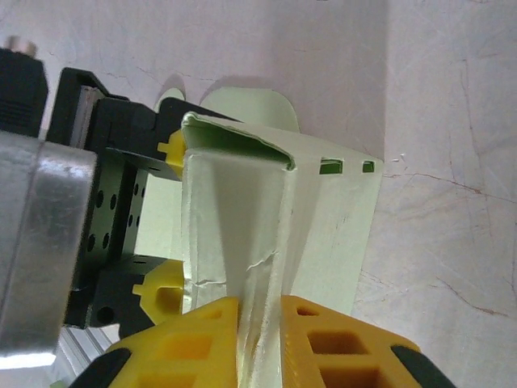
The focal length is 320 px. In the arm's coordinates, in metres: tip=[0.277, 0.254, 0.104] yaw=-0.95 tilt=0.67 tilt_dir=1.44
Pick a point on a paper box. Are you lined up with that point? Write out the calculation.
Paper box: pixel (331, 219)
Where the gripper would land if lowered straight down: (260, 314)
Gap right in the picture ≈ 0.010 m
Gap up in the picture ≈ 0.025 m
Picture right, in the arm's axes = (cos(yaw), sin(yaw)) = (cos(-0.95), sin(-0.95)) = (0.582, -0.813)
Picture up, in the arm's axes = (-sin(yaw), cos(yaw)) = (0.813, 0.582)
Move = gap right × picture right + gap up × picture up = 0.010 × (0.582, -0.813) + 0.025 × (0.813, 0.582) = (0.026, 0.006) m
New position = tip + move = (0.277, 0.254) + (0.026, 0.006) = (0.303, 0.260) m
Length of the move = √(0.026² + 0.006²) = 0.027 m
Lined up (within 0.02 m)? 0.027 ≥ 0.02, so no
